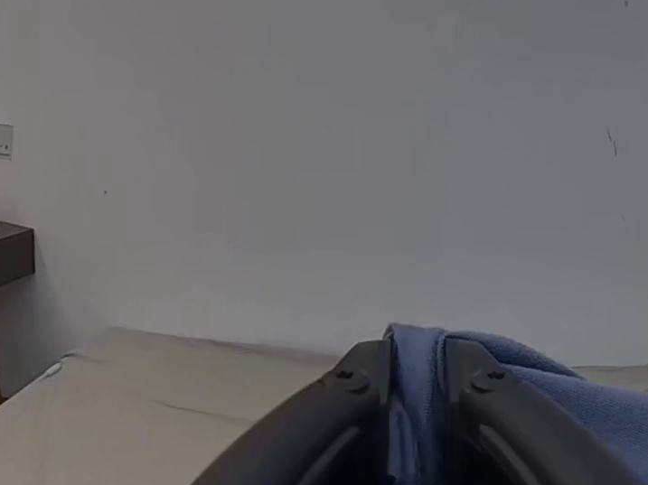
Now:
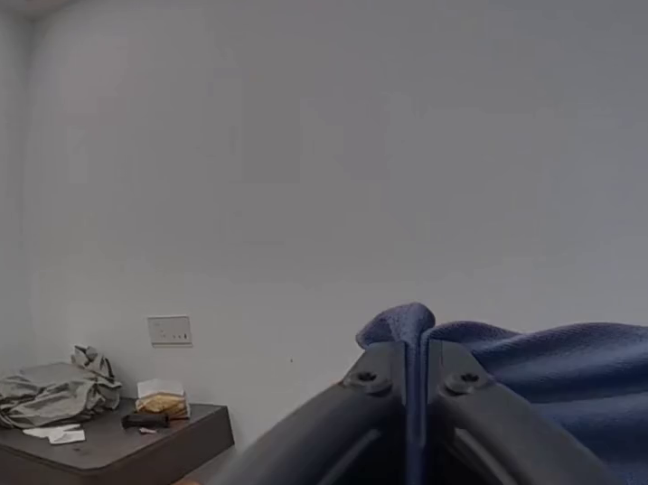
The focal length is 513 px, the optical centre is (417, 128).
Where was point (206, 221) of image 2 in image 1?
[53, 27]
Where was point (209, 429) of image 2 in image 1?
[9, 249]
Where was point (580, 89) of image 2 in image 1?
out of view
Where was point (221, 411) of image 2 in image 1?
[27, 233]
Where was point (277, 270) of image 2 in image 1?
[112, 93]
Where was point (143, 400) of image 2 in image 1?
out of view
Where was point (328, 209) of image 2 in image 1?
[178, 39]
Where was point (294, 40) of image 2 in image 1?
out of view
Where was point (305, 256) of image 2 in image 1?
[143, 84]
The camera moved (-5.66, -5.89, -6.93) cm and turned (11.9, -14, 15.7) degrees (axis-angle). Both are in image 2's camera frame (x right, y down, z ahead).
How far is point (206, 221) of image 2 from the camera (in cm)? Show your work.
Same point in image 1: (53, 27)
Lens distortion: too large to triangulate
Estimated depth ~ 151.6 cm
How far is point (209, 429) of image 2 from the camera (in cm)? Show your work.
Same point in image 1: (9, 249)
Lens distortion: too large to triangulate
Estimated depth ~ 127.3 cm
